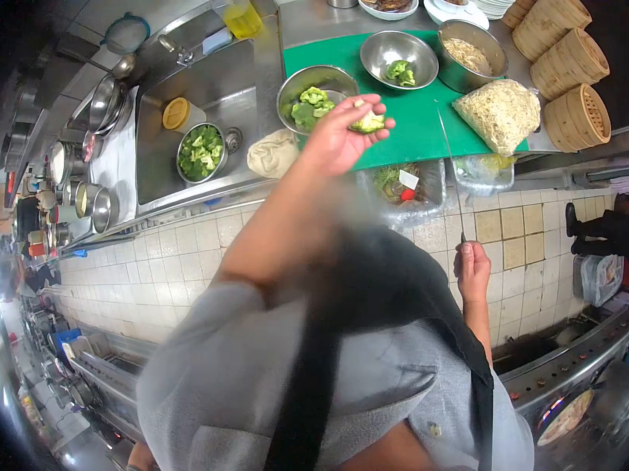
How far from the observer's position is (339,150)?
0.320 m

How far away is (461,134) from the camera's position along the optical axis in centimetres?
44.3

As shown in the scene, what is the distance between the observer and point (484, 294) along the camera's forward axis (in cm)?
37.0

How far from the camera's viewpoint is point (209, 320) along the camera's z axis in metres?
0.210

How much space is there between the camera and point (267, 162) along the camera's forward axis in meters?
0.525

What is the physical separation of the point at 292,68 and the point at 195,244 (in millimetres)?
1438

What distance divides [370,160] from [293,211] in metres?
0.255

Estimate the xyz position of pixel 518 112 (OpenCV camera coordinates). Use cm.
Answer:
(42.9, -26.7, 32.6)

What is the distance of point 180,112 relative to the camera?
2.503 feet

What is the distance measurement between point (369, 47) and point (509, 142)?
371 mm

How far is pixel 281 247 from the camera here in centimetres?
33.5

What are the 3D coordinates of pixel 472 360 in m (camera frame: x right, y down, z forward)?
(0.158, 0.128, 0.183)

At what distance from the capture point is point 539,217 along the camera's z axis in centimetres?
108.6

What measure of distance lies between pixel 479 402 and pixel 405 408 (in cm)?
9.0

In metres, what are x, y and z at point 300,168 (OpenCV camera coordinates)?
(-0.020, -0.095, 0.336)

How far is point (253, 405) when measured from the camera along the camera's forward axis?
0.128 metres

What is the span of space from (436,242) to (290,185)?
1.163 m

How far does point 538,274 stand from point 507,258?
13.96 inches
